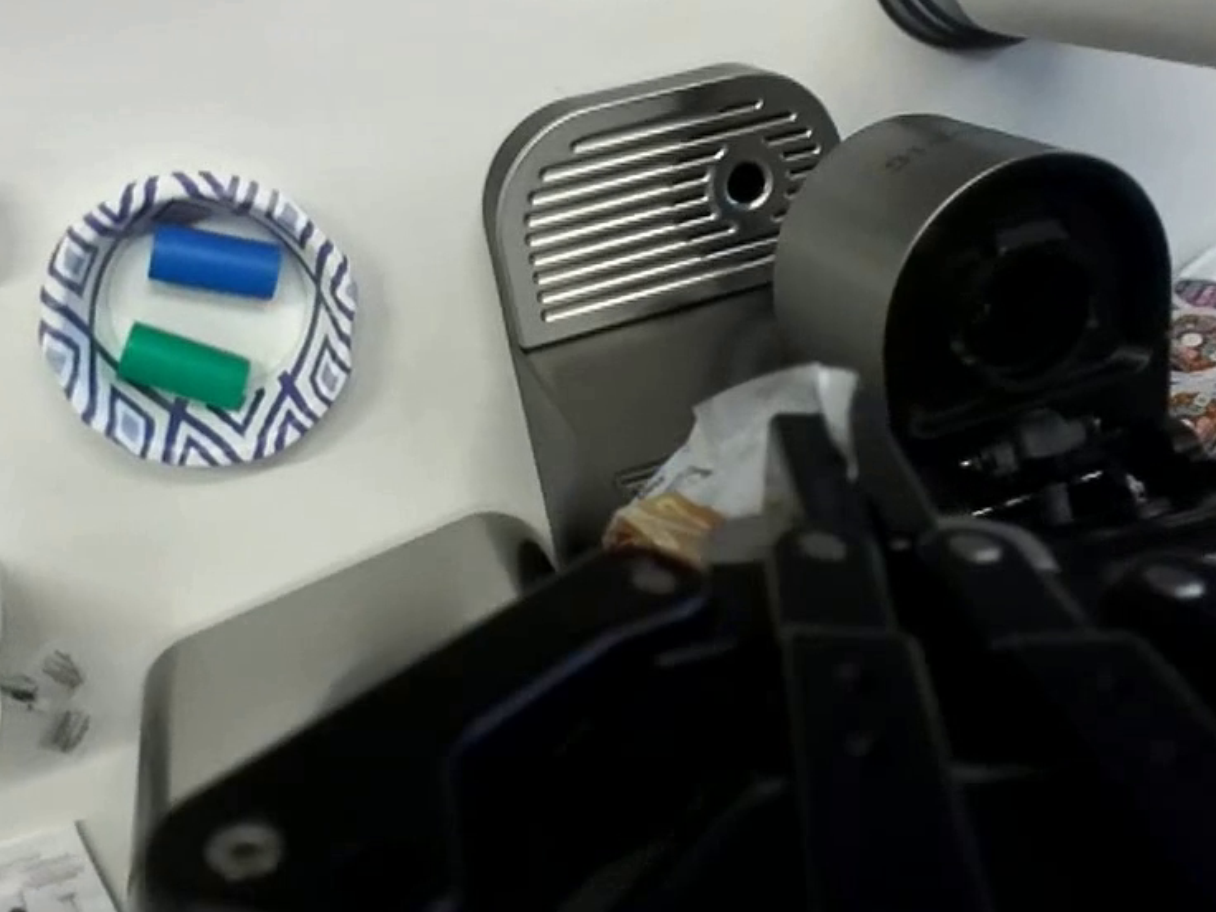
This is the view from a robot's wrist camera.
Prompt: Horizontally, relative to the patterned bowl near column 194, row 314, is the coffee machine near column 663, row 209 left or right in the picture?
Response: right

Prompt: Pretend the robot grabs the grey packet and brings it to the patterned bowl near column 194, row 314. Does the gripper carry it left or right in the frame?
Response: left

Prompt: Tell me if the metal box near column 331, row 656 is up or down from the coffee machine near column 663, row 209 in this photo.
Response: down

